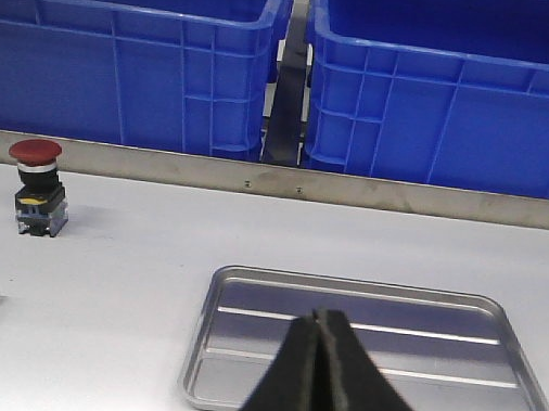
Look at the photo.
Input: If the gripper moves 12 cm in the direction it points, is it still short of the tray @ (446, 348), or not? (yes/no)
Output: yes
Input: State whether the tray @ (446, 348) appears left or right of the gripper.
Output: right
